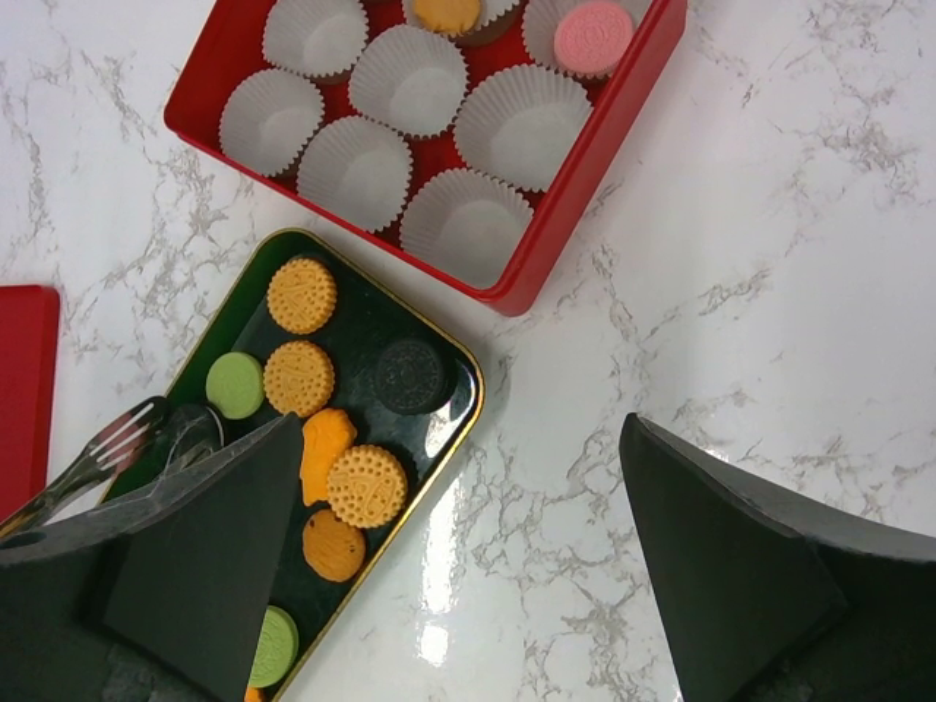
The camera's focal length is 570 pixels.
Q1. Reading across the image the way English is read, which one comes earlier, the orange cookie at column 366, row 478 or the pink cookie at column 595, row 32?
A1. the orange cookie

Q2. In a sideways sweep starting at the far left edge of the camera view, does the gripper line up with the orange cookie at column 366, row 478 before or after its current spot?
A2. before

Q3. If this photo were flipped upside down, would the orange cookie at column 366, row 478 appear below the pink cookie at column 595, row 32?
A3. no

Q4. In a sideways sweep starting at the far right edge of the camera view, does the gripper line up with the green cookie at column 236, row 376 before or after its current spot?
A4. after

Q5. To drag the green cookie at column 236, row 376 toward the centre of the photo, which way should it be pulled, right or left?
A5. right

